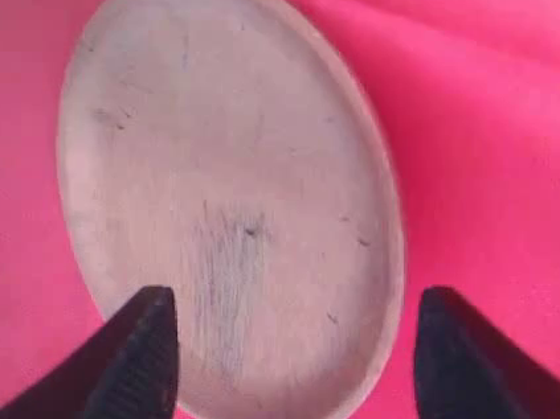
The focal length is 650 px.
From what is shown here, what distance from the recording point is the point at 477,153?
156mm

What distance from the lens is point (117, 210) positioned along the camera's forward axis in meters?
0.251

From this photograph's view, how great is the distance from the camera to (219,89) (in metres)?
0.200

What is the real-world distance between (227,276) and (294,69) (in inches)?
3.06

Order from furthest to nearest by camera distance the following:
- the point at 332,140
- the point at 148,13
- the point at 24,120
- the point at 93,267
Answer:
1. the point at 24,120
2. the point at 93,267
3. the point at 148,13
4. the point at 332,140

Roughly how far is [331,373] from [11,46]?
0.195 m

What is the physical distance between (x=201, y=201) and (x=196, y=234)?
0.013 m

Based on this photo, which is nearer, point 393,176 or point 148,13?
point 393,176

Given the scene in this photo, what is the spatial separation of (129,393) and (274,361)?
12.6cm

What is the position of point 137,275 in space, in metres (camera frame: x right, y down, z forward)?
(-0.054, 0.025, 0.253)

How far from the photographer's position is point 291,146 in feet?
0.613

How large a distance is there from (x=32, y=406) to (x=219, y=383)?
15.8 cm

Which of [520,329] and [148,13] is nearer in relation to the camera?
[520,329]

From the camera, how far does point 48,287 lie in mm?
306

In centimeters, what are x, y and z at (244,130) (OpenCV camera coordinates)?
(-1.1, -2.4, 19.8)

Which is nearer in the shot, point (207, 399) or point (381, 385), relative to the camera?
point (381, 385)

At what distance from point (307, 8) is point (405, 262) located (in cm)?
7.4

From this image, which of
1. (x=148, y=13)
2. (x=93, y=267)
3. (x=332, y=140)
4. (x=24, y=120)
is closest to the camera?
(x=332, y=140)

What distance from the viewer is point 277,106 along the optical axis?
0.186 metres

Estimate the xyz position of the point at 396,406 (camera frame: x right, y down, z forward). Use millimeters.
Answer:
(33, 56, 192)

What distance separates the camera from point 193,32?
19.9cm

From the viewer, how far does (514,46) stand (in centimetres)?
14.3

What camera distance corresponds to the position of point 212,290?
22.7 cm
